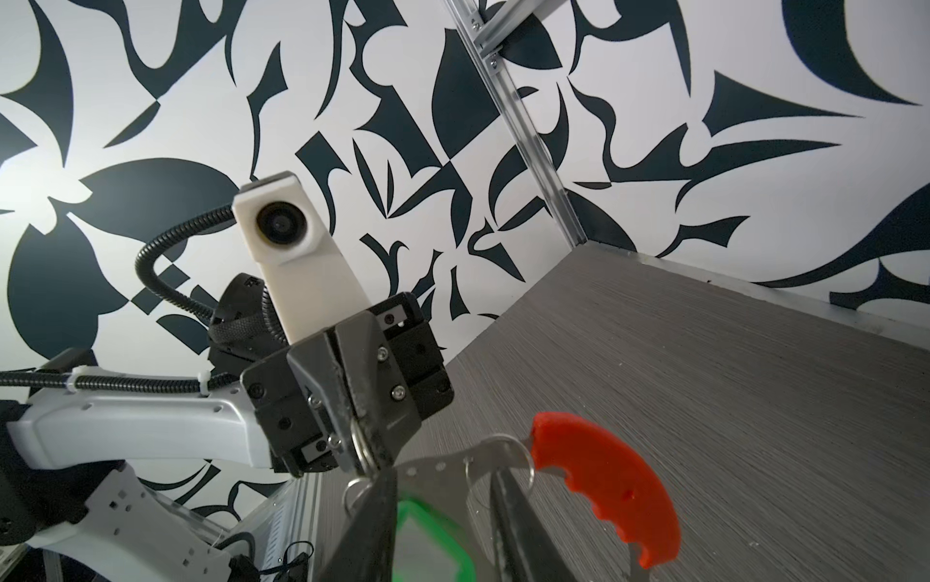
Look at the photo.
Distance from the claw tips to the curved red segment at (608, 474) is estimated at 53 mm.
